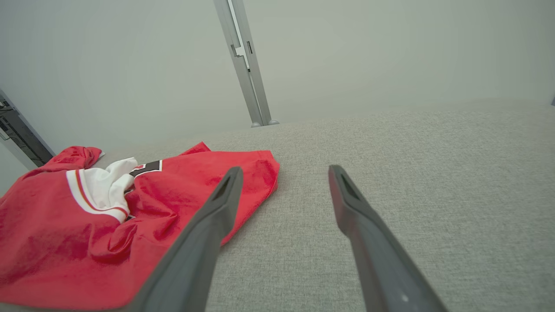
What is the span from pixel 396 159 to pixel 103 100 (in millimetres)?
988

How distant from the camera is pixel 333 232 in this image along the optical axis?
196 mm

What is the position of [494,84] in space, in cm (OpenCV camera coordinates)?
(66.4, -21.6, 62.0)

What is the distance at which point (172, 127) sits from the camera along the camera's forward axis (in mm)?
827

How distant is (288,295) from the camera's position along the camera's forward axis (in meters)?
0.163

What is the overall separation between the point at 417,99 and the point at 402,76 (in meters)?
0.095

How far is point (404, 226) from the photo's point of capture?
18.7 centimetres

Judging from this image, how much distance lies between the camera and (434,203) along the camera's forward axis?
200mm

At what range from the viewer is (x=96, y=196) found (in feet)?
0.821

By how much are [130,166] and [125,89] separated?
2.022 ft

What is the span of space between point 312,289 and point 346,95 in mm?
636

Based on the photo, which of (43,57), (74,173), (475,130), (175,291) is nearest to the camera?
(175,291)

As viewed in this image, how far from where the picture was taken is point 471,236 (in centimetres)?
16.8

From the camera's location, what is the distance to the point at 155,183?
23.7 cm

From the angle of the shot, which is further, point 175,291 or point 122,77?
point 122,77

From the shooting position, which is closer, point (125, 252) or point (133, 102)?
point (125, 252)

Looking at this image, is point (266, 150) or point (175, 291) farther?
point (266, 150)

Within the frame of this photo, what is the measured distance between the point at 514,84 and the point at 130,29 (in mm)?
1191

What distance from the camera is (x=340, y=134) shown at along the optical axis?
13.29 inches

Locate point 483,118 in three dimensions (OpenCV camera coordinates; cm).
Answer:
(30.5, -5.5, 30.4)

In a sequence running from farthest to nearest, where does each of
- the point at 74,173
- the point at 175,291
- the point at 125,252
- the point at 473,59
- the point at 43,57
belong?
the point at 43,57, the point at 473,59, the point at 74,173, the point at 125,252, the point at 175,291

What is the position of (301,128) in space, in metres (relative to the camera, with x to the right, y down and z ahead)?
(0.046, -0.050, 0.394)

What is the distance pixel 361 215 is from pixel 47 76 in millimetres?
1161
